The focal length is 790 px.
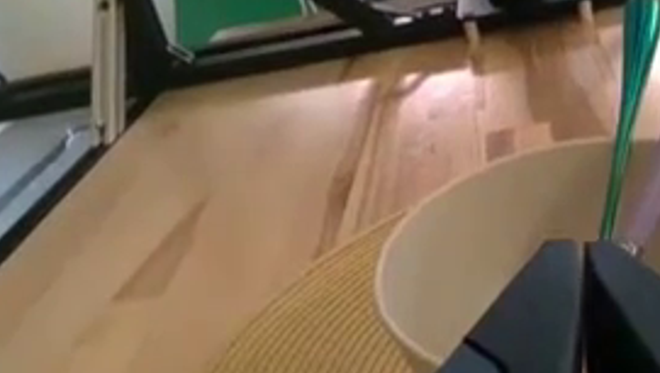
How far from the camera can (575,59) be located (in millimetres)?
602

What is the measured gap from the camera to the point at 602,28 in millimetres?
654

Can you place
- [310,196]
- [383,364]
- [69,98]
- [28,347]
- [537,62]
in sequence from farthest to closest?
[69,98] > [537,62] > [310,196] > [28,347] > [383,364]

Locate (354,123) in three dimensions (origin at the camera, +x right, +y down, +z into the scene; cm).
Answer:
(2.1, -4.9, 61.5)

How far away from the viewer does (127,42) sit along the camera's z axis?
78.6cm

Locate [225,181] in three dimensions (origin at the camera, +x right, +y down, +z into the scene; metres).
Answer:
(-0.069, -0.004, 0.585)

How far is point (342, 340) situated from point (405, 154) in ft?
0.625

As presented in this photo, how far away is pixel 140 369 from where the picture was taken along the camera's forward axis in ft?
1.359

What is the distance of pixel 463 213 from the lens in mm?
339

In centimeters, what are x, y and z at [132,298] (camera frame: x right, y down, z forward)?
(-10.5, 6.1, 47.7)

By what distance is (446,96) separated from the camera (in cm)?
60.9

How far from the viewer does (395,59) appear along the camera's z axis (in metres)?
0.717

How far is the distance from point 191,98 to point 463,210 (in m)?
0.485

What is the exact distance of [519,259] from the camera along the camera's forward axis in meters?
0.344

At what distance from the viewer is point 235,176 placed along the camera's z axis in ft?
1.932

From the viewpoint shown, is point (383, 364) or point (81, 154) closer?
point (383, 364)

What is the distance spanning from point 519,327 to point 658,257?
0.249m

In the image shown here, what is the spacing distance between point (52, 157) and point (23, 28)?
139.45 inches

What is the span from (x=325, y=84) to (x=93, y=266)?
0.272 meters

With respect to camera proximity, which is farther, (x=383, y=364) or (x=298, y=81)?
(x=298, y=81)

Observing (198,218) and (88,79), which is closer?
(198,218)

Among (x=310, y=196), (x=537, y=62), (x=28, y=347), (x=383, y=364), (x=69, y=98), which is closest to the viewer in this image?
(x=383, y=364)

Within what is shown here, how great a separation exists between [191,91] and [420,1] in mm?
258
